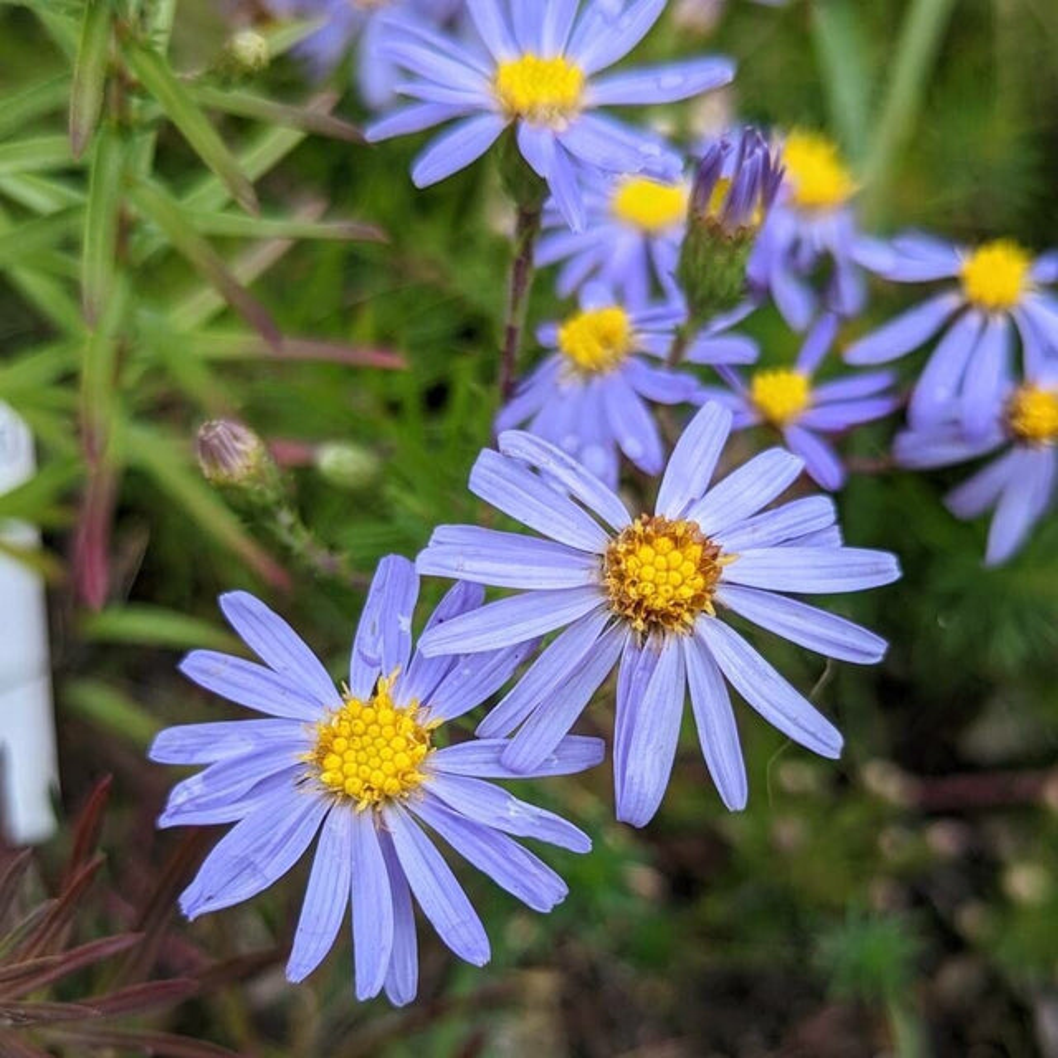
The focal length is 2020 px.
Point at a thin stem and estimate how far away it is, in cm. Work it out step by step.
Pixel: (518, 295)
Endpoints: (505, 402), (531, 205)
Span in pixels = √((531 - 505)² + (402 - 205)²) = 199 px
Actual span ≈ 1.6 cm
Distance = focal length · actual span / span in pixels = 2020 · 1.6 / 199 = 16.2 cm
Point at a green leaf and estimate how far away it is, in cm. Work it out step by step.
Pixel: (103, 220)
Endpoints: (91, 323), (113, 126)
Span in pixels = √((113 - 91)² + (323 - 126)²) = 198 px
Actual span ≈ 1.6 cm
Distance = focal length · actual span / span in pixels = 2020 · 1.6 / 198 = 16.3 cm
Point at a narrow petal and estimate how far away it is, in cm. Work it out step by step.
Pixel: (652, 739)
Endpoints: (632, 825), (676, 638)
Span in pixels = √((676 - 632)² + (825 - 638)²) = 192 px
Actual span ≈ 1.4 cm
Distance = focal length · actual span / span in pixels = 2020 · 1.4 / 192 = 14.7 cm
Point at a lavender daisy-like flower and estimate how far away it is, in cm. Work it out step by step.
Pixel: (652, 602)
Endpoints: (420, 569), (883, 642)
Span in pixels = √((883 - 420)² + (642 - 569)²) = 469 px
Actual span ≈ 3.5 cm
Distance = focal length · actual span / span in pixels = 2020 · 3.5 / 469 = 15.1 cm
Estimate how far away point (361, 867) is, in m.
0.146
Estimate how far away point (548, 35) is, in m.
0.170
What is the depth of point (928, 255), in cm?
20.0
